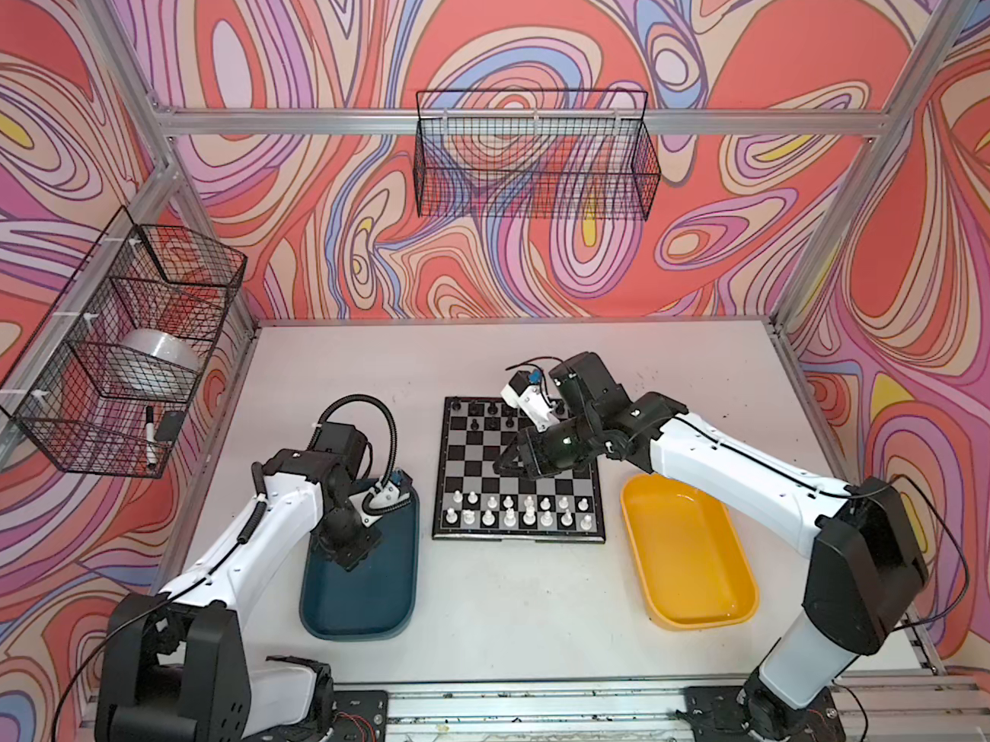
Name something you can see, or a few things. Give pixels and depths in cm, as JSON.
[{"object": "silver tape roll", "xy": [150, 351], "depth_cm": 74.5}, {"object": "yellow plastic tray", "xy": [694, 568], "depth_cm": 89.7}]
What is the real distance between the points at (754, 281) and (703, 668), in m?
0.804
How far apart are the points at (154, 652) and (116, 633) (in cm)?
5.6
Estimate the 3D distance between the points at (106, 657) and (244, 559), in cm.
11.1
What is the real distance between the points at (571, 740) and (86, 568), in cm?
70.2
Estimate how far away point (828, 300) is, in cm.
112.4
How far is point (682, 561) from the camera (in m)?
0.896
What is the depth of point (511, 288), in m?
1.221
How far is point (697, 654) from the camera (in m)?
0.820
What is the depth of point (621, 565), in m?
0.894
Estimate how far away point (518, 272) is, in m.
1.193
